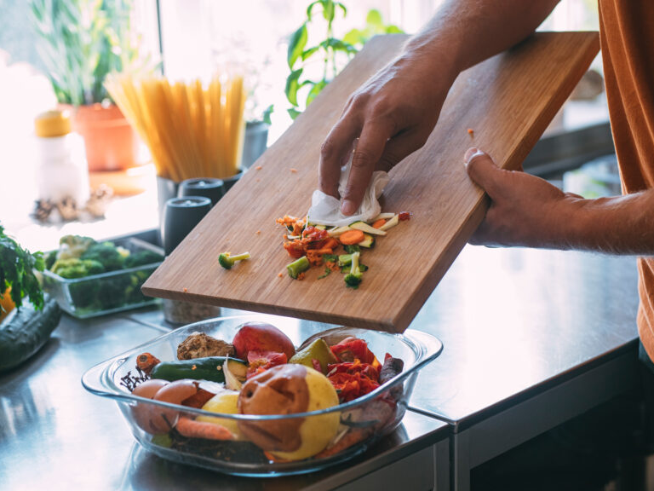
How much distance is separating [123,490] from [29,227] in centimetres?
106

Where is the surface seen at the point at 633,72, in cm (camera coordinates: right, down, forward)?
(39, -22, 103)

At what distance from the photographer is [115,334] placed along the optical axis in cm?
124

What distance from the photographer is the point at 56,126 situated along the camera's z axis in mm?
1663

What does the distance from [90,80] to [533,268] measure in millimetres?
1094

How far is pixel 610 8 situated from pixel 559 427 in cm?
62

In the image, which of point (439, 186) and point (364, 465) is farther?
point (439, 186)

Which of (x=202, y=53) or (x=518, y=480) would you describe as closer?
(x=518, y=480)

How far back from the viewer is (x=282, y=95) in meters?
2.28

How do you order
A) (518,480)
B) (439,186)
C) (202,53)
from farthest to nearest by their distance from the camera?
(202,53) > (518,480) > (439,186)

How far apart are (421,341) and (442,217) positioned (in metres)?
0.15

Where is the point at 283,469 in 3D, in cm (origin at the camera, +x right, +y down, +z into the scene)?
(-4, 22, 78)

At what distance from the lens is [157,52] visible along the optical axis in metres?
2.01

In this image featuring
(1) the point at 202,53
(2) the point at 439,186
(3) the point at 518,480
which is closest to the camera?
(2) the point at 439,186

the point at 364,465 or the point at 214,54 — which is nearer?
the point at 364,465

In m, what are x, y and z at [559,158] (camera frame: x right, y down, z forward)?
(0.75, -0.28, 2.58)

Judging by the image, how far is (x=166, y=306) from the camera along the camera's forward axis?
1.28 metres

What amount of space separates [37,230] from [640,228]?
4.16ft

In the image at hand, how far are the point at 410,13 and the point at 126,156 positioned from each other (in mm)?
1191

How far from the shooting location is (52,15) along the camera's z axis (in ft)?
5.80

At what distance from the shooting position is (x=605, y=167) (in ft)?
8.14

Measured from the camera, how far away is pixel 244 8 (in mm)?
2149

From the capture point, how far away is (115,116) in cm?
188
